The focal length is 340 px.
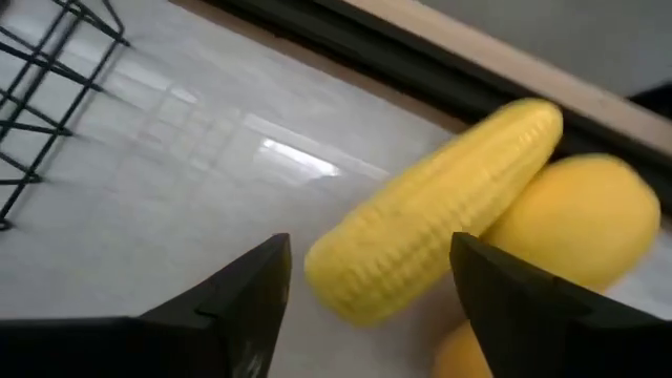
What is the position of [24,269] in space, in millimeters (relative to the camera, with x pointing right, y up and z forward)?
(-159, -40, 171)

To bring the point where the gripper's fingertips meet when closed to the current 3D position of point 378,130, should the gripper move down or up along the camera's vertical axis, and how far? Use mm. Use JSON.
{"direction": "up", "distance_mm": 50}

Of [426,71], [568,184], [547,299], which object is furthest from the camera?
[426,71]

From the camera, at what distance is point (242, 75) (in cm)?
17.7

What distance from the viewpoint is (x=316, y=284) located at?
12.3 cm

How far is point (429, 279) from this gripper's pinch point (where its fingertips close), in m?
0.030

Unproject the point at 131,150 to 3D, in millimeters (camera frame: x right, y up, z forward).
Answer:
(-107, 21, 175)

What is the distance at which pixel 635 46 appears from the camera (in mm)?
190

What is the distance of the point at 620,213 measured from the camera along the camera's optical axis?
11.7cm

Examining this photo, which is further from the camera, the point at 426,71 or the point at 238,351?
the point at 426,71

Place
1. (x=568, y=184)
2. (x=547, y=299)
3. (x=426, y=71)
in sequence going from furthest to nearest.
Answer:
1. (x=426, y=71)
2. (x=568, y=184)
3. (x=547, y=299)

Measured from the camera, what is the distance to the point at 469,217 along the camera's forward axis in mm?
124

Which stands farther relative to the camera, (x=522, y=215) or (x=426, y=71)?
(x=426, y=71)

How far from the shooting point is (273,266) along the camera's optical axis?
3.34 inches

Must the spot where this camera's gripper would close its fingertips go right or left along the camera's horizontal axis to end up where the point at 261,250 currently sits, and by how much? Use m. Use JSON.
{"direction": "left", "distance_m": 0.031}

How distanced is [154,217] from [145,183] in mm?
19

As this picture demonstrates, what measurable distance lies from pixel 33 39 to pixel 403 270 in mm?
215

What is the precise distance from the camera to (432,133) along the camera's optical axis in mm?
178

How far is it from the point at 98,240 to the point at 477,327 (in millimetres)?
180

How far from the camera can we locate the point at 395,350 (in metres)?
0.173

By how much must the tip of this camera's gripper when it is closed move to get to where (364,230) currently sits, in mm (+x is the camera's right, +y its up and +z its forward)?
(-1, 4, 13)

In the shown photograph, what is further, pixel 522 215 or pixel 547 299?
pixel 522 215

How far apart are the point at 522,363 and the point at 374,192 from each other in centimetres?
11.3

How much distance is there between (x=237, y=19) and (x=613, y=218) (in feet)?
0.623

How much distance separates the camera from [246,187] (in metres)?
0.175

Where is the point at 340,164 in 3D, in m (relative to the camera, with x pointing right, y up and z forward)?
(0.001, 0.014, 0.176)

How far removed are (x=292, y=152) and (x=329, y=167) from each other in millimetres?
21
